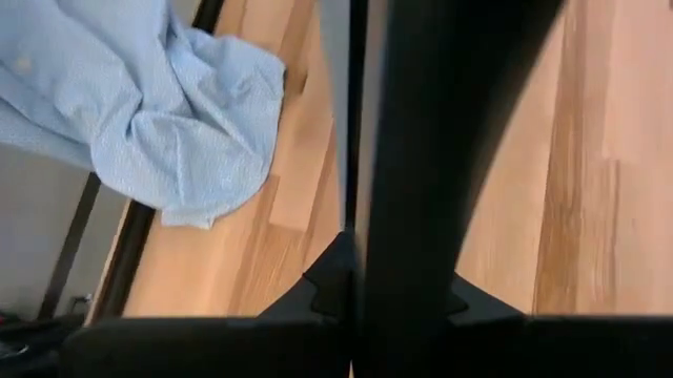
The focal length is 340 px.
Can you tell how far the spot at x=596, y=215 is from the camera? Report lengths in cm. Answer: approx. 30.2 centimetres
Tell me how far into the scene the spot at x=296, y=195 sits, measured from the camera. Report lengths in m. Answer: approx. 0.356 metres
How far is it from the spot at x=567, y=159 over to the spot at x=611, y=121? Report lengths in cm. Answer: approx. 5.5 centimetres
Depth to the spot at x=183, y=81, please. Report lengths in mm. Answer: approx. 354 millimetres
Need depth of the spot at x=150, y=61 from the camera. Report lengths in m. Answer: approx. 0.356 metres
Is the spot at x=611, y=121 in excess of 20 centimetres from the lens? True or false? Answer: true
